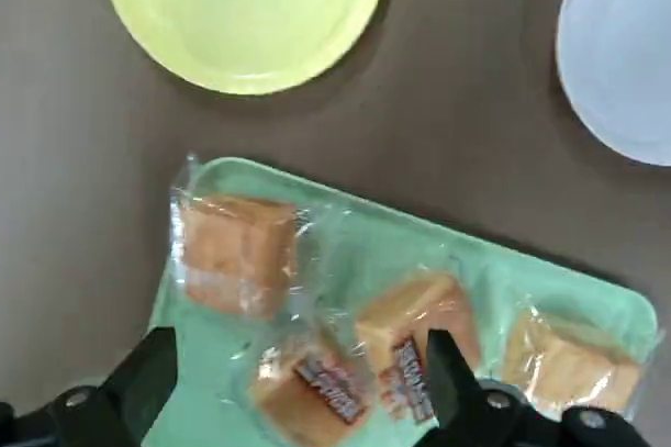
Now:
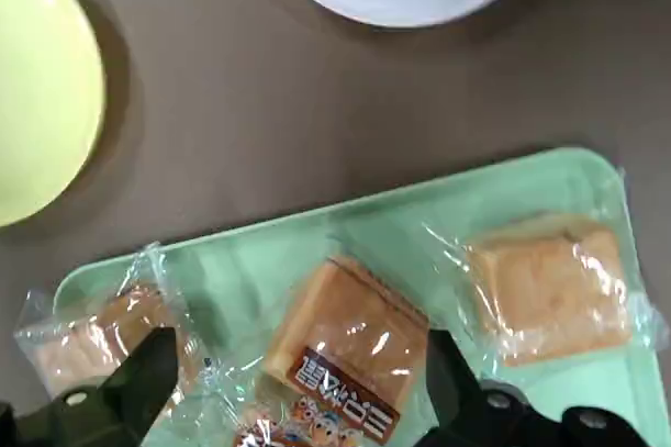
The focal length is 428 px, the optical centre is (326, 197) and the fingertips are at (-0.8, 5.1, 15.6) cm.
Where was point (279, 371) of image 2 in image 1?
[384, 341]
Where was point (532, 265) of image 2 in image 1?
[577, 362]
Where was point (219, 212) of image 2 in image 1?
[376, 183]
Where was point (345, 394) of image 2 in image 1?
[417, 380]
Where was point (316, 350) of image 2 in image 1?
[414, 336]
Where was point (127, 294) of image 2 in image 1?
[274, 208]
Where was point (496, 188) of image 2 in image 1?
[567, 286]
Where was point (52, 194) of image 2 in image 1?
[262, 88]
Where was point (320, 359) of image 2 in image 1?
[414, 346]
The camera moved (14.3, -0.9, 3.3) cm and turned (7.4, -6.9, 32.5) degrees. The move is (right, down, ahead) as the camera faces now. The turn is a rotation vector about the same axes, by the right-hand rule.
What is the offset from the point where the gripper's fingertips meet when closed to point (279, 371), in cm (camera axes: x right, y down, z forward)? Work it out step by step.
In image 1: (384, 341)
Lens distortion: small
Without the rotation = (384, 341) rotated by (-7.4, 6.9, -32.5) degrees = (530, 334)
Disparity in x = 530 − 279 = 251 px
Pixels from centre = 530 − 326 = 204 px
Depth = (focal length × move right − pixels from centre × move ahead) / disparity = (428 × 14.3 − 204 × 3.3) / 251 = (6120.4 − 673.2) / 251 = 5447.2 / 251 = 21.7 cm
Right of the camera = (x − centre x) × depth / focal length = (279 − 326) × 21.7 / 428 = -2.4 cm
Down from the camera = (y − centre y) × depth / focal length = (371 − 197) × 21.7 / 428 = 8.8 cm
Offset = (right, down, depth) − fingertips = (-2.4, 8.8, 21.7) − (-0.8, 5.1, 15.6) = (-1.6, 3.7, 6.1) cm
Between the fingers? no
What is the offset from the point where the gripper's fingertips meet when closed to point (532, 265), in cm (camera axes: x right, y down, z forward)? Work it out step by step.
In image 1: (577, 362)
Lens distortion: small
Without the rotation = (577, 362) rotated by (-7.4, 6.9, -32.5) degrees = (736, 242)
Disparity in x = 736 − 532 = 204 px
Pixels from centre = 736 − 326 = 410 px
Depth = (focal length × move right − pixels from centre × move ahead) / disparity = (428 × 14.3 − 410 × 3.3) / 204 = (6120.4 − 1353) / 204 = 4767.4 / 204 = 23.4 cm
Right of the camera = (x − centre x) × depth / focal length = (532 − 326) × 23.4 / 428 = 11.3 cm
Down from the camera = (y − centre y) × depth / focal length = (265 − 197) × 23.4 / 428 = 3.7 cm
Offset = (right, down, depth) − fingertips = (11.3, 3.7, 23.4) − (-0.8, 5.1, 15.6) = (12.1, -1.4, 7.8) cm
Between the fingers? no
